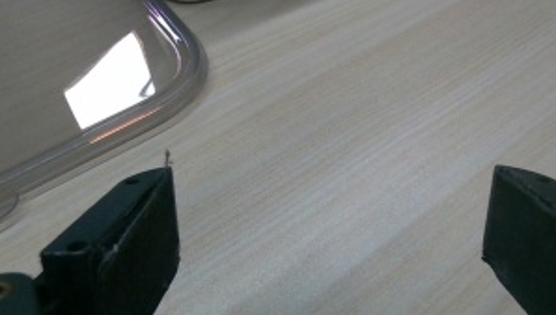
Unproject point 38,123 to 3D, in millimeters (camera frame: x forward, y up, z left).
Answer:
(184, 15, 105)

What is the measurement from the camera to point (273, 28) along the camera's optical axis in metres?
0.215

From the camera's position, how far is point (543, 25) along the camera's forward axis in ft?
0.684

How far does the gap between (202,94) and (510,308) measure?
0.151 metres

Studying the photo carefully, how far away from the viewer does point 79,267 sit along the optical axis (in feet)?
0.206

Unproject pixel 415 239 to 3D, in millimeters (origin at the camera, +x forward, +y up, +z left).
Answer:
(146, -30, -50)

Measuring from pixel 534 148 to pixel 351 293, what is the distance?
4.01 inches

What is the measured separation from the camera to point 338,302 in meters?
0.135

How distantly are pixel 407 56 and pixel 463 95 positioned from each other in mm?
34

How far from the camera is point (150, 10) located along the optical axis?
22.6cm

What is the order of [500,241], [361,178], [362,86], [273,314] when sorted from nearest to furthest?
[500,241], [273,314], [361,178], [362,86]

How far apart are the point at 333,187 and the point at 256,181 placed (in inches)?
1.20

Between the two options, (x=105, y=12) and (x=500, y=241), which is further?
(x=105, y=12)

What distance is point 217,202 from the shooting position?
0.158 m

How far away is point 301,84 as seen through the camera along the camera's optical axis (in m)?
0.192

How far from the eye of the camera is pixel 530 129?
0.559 feet

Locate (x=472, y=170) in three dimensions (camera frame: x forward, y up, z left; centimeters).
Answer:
(16.0, -0.5, -8.0)

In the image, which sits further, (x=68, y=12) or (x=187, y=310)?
(x=68, y=12)

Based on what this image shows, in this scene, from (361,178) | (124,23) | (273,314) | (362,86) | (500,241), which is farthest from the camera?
(124,23)

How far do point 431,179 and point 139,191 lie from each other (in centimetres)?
11.8

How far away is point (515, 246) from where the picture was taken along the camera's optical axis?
0.082m

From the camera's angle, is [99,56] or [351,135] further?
[99,56]

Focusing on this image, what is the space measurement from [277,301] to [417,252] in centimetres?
5.3
